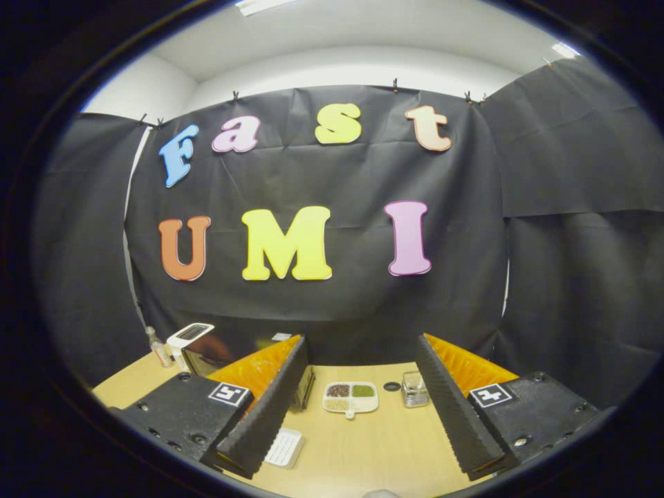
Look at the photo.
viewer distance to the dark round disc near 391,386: 21.6 inches
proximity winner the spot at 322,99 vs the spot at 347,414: The spot at 347,414
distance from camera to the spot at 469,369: 3.2 inches
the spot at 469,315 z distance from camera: 28.5 inches
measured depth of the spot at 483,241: 28.5 inches
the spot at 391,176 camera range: 30.7 inches
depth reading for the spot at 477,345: 28.2 inches
